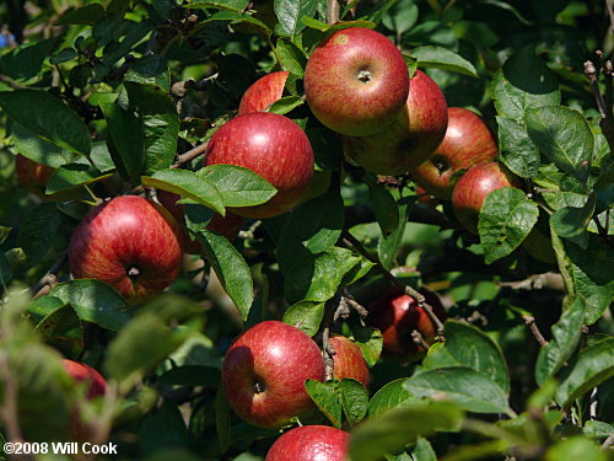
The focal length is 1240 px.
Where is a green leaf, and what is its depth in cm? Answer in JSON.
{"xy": [459, 389], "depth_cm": 69.7}
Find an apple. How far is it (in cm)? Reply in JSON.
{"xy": [128, 247], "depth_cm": 88.0}
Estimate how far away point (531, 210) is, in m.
0.933
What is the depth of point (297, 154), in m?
0.892
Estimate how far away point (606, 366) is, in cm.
71.2
